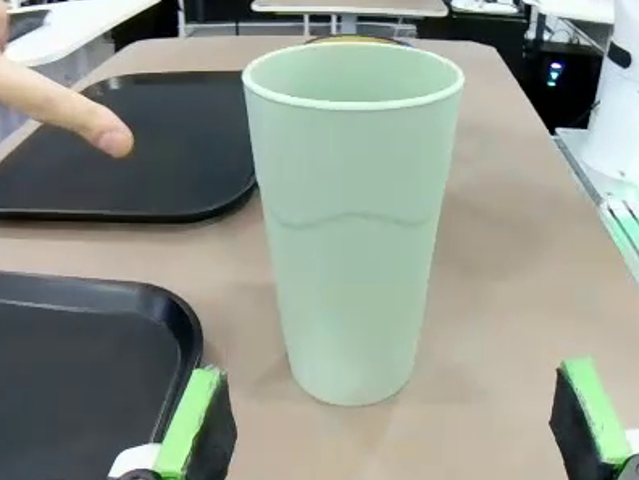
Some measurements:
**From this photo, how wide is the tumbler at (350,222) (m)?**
about 0.074m

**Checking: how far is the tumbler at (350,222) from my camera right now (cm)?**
about 21.5cm

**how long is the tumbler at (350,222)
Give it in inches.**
about 6.7in

